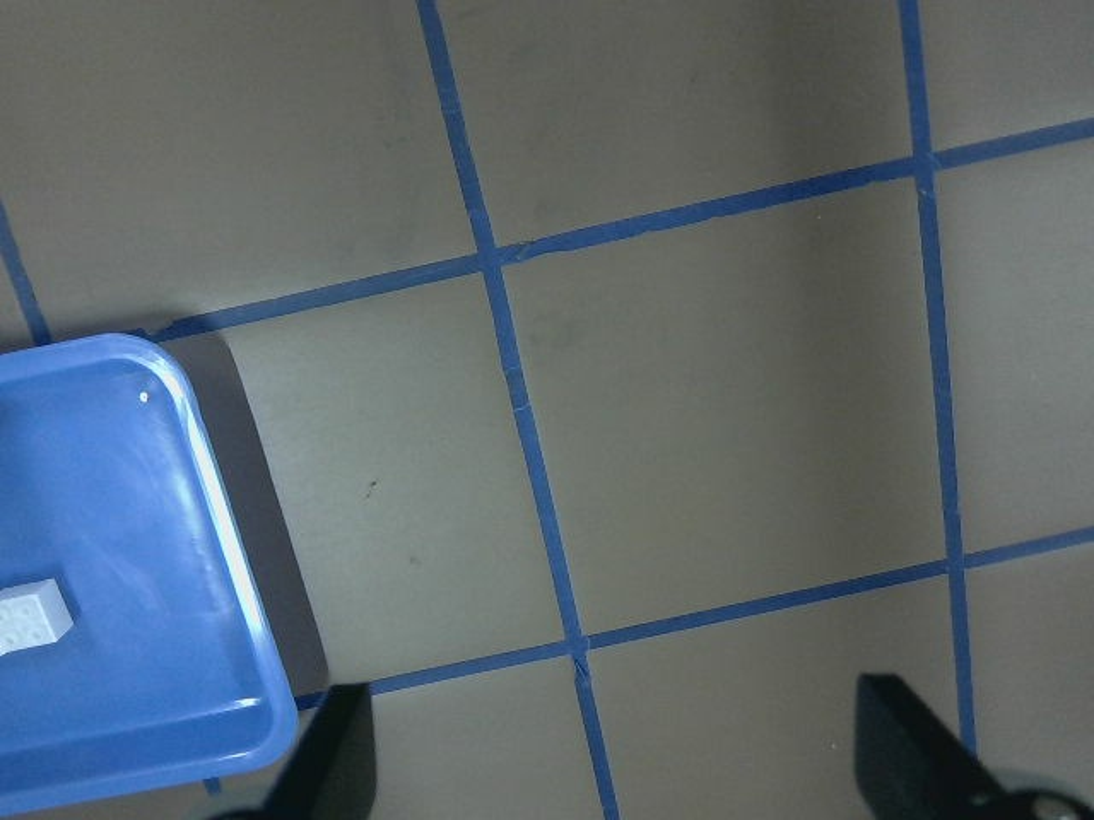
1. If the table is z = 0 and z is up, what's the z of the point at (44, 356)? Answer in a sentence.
Its height is 31 mm.
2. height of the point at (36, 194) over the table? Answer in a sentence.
Its height is 0 mm.
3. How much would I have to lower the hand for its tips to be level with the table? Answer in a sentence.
The drop is 297 mm.
